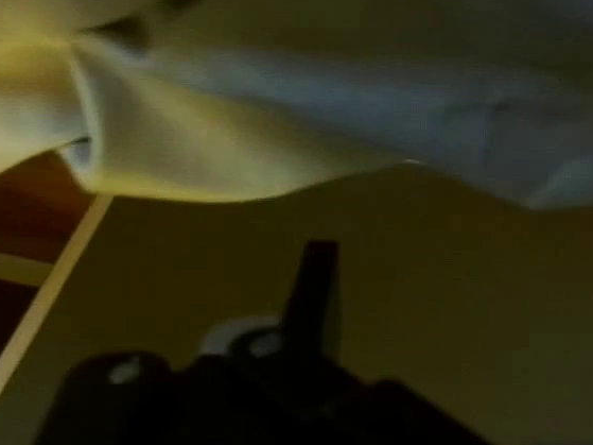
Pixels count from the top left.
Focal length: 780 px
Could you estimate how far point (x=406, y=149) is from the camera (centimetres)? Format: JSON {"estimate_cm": 15.6}
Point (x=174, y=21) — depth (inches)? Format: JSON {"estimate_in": 6.5}
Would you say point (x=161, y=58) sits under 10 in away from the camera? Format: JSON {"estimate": true}
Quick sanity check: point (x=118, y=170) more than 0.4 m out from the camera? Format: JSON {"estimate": false}
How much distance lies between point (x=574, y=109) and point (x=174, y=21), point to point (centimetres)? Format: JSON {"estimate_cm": 8.4}
